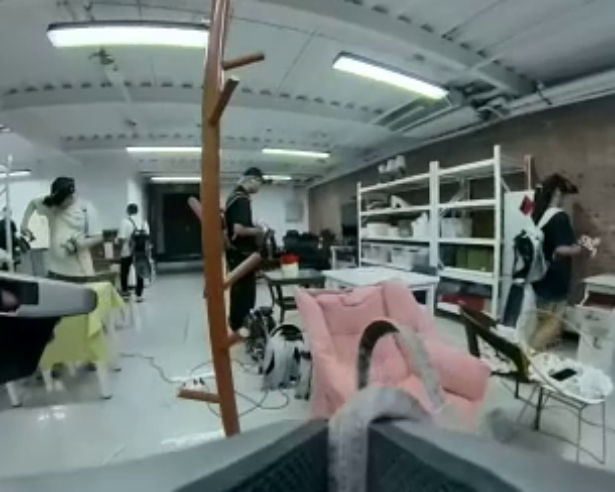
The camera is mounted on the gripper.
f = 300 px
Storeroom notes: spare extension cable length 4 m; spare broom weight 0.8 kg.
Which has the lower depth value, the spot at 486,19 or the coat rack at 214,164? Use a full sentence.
Between the spot at 486,19 and the coat rack at 214,164, the lens is nearest to the coat rack at 214,164.

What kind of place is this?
It is an indoor workshop-like room with a shiny pale floor and white ceiling lights.

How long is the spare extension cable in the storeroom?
The spare extension cable is 4 m long.

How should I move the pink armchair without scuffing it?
Lift it from underneath, don't drag

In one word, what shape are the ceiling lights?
Rectangular

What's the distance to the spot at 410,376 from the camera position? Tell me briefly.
The spot at 410,376 sits 123 centimeters from the camera.

